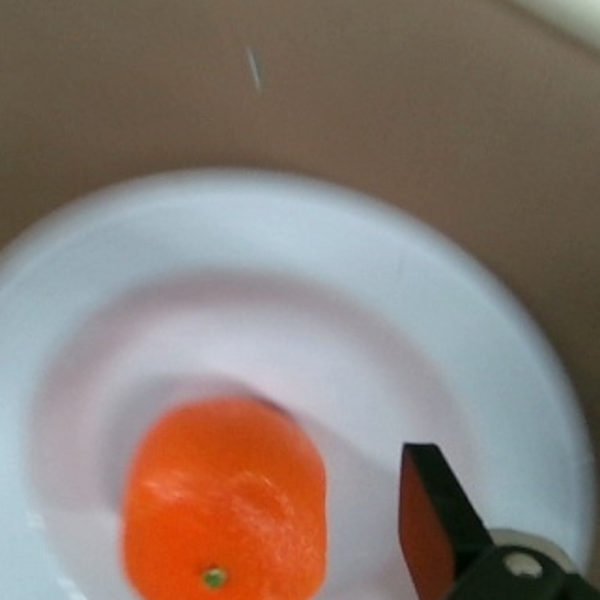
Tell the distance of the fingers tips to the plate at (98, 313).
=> about 90 mm
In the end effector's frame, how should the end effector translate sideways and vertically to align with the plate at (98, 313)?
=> left by 35 mm, up by 20 mm
